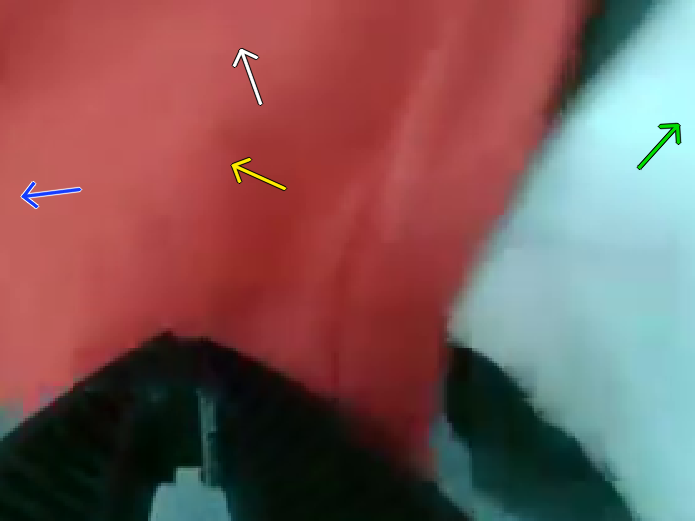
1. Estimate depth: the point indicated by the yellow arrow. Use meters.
0.140 meters
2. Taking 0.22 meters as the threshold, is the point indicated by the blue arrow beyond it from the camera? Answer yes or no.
no
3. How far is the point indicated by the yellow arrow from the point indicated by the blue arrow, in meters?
0.032 meters
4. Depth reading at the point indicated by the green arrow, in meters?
0.124 meters
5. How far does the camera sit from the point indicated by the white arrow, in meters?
0.134 meters
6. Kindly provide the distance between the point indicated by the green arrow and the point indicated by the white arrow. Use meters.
0.059 meters
